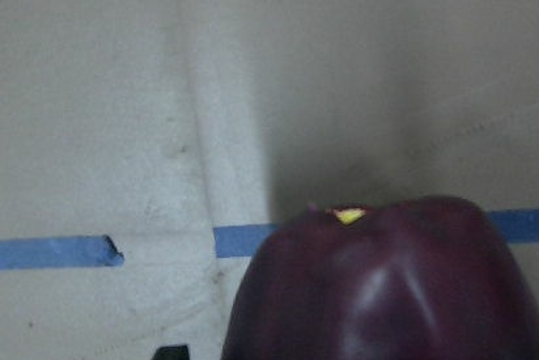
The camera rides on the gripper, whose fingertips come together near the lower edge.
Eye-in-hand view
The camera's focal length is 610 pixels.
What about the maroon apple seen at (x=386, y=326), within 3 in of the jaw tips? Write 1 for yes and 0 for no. 1
